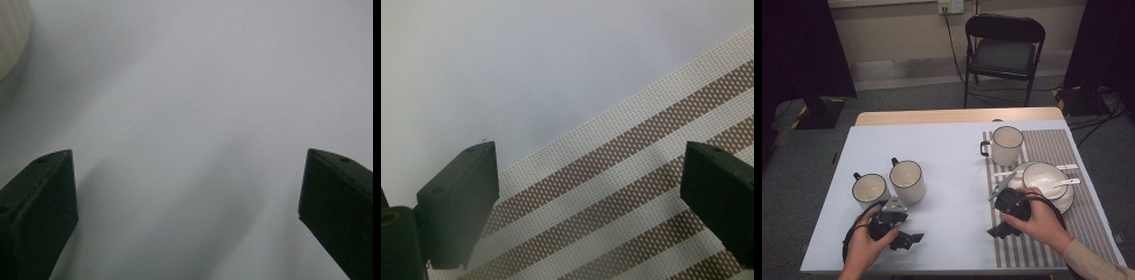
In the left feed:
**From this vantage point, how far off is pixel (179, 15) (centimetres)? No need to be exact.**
15 cm.

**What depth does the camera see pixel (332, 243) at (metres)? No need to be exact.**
0.09 m.

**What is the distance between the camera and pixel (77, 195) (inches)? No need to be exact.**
4 in.

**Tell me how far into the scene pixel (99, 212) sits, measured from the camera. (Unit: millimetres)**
110 mm.

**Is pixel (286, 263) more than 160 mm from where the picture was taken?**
No.

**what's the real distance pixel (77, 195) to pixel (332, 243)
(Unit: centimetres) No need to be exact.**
8 cm.

